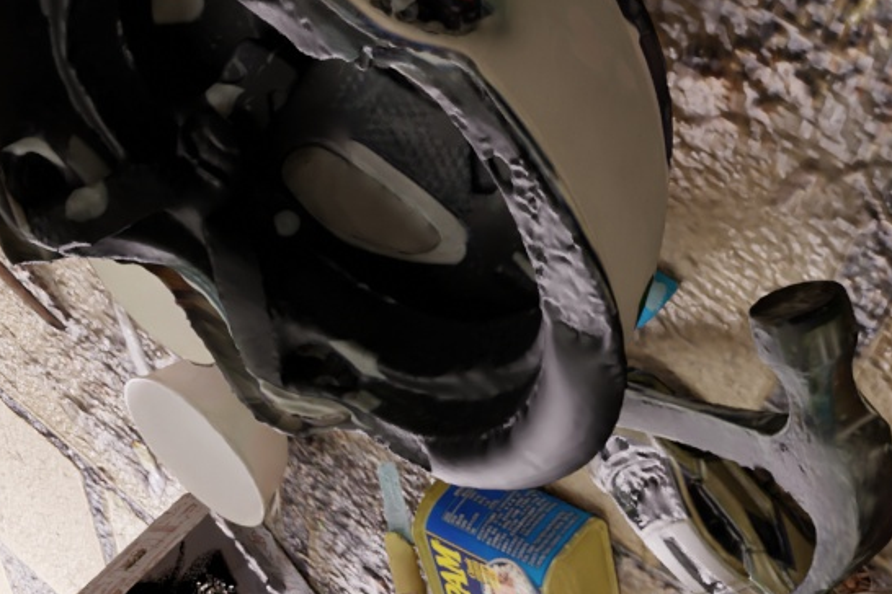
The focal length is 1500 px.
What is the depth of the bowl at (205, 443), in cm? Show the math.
Edge pixels: (127, 381), (267, 518)
Real size ≈ 12.0 cm
Size in pixels = √((267 − 127)² + (518 − 381)²) = 196 px
Distance from the camera = focal length × real size ÷ size in pixels = 1500 × 12.0 ÷ 196 = 91.8 cm
